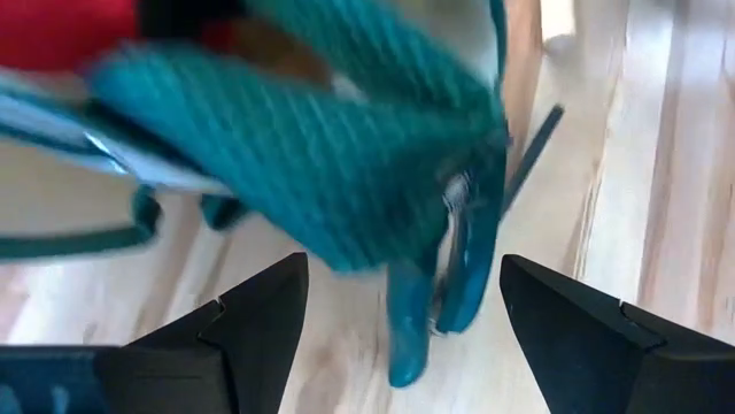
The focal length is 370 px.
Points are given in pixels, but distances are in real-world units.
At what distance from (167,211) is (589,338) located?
0.141 meters

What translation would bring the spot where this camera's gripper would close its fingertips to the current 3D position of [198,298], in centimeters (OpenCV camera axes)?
(-7.5, 1.4, 3.1)

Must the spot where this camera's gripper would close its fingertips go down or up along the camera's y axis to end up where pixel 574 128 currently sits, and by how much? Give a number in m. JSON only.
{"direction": "up", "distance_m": 0.065}

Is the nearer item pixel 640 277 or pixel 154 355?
pixel 154 355

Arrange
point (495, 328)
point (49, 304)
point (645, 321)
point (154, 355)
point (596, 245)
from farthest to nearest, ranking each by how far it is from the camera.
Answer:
point (596, 245) → point (495, 328) → point (49, 304) → point (645, 321) → point (154, 355)

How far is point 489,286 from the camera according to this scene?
0.581 ft

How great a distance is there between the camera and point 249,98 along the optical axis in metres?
0.068

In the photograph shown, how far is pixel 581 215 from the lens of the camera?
0.652ft

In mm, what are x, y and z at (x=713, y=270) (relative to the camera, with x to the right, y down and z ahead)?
(207, 36, 221)

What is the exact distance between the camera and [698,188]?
0.228 m

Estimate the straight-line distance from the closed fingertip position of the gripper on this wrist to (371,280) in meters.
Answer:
0.053

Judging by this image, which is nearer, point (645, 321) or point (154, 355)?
point (154, 355)

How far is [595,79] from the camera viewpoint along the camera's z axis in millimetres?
215

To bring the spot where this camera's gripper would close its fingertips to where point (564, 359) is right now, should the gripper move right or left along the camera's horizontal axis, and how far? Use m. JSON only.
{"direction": "right", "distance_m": 0.030}

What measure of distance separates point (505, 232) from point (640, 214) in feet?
0.302

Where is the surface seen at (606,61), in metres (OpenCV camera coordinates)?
(0.142, -0.089, 0.219)

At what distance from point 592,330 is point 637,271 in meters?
0.175

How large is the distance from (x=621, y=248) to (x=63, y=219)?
0.260 meters

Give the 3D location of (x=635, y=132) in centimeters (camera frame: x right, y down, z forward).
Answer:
(15.8, -4.6, 21.9)

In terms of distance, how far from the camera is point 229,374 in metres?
0.061

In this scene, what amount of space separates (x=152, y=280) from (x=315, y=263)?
61 mm

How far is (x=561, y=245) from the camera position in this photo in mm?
192

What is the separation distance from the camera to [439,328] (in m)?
0.162

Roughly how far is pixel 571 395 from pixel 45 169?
0.577 feet

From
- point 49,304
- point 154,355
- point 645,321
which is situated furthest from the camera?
point 49,304

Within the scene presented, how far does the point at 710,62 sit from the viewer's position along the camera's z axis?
0.246 m
